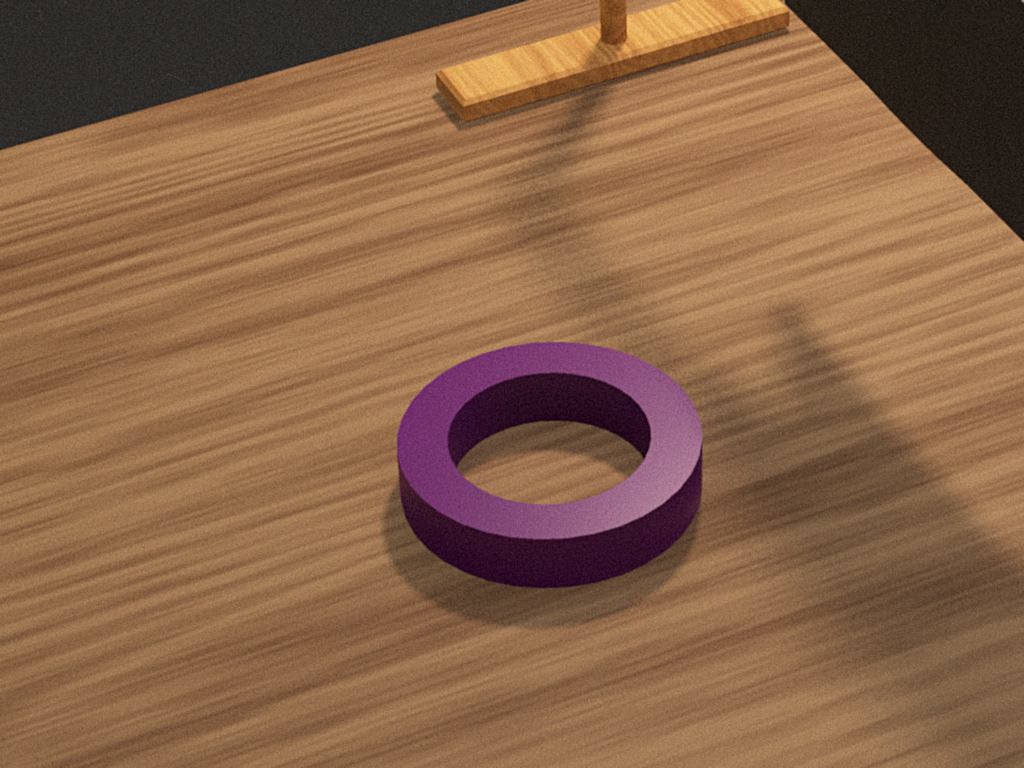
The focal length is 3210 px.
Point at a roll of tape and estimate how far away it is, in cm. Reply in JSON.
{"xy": [550, 531], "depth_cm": 115.3}
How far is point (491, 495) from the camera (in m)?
1.170
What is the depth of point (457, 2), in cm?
310.8
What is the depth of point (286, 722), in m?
1.118
